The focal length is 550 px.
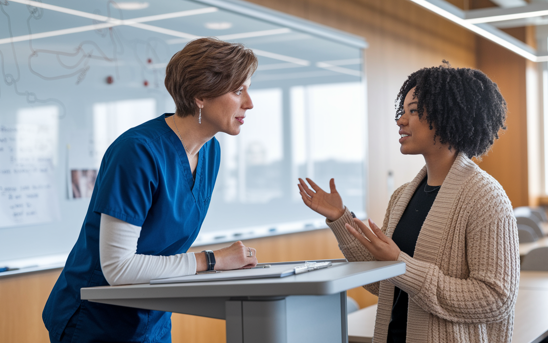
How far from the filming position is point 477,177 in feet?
4.93

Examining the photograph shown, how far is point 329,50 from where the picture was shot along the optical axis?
4648 mm

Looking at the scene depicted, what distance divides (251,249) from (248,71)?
0.47 m

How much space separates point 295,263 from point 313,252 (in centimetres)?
325

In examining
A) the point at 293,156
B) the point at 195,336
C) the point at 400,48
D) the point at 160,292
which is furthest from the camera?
the point at 400,48

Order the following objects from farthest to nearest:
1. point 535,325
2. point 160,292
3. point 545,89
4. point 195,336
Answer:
point 545,89 → point 195,336 → point 535,325 → point 160,292

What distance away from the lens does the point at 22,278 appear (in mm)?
2503

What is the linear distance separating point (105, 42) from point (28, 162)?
776mm

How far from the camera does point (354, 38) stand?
4937 millimetres

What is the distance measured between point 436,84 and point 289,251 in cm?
277

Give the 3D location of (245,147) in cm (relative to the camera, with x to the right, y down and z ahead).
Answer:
(-20, -17, 381)

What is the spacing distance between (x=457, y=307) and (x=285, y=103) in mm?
2910

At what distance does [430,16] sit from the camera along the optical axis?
6.75 meters

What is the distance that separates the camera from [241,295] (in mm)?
950

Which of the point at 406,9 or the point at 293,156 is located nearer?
the point at 293,156

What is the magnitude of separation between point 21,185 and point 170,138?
4.46ft

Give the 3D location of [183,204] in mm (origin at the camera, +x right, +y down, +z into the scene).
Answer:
(-231, 83, 1399)

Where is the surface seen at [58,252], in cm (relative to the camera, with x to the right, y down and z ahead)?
(-103, 38, 261)

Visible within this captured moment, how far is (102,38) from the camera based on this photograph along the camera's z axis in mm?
2845

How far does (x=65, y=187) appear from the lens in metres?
2.64

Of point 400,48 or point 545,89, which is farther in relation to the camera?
point 545,89

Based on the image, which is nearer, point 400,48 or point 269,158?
point 269,158

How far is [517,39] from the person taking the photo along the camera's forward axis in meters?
8.34
